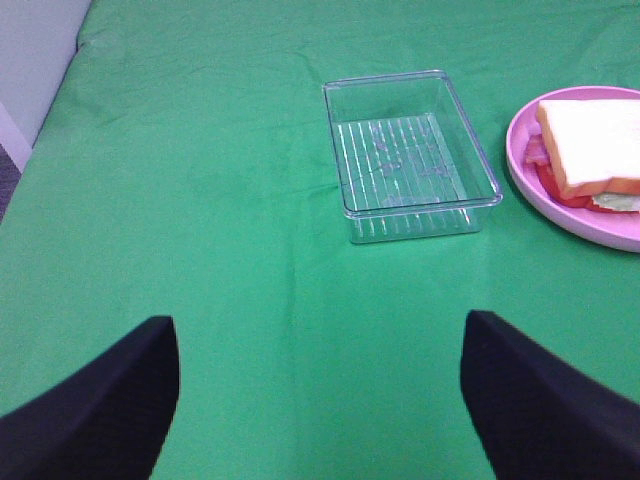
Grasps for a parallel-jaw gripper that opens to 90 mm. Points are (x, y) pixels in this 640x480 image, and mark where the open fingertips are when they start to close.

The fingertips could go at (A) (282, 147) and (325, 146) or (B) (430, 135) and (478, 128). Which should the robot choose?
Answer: B

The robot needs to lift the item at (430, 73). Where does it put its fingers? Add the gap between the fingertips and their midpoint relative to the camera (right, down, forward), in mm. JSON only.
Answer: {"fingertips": [[431, 141], [494, 155]], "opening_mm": 62, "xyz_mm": [144, -69, 494]}

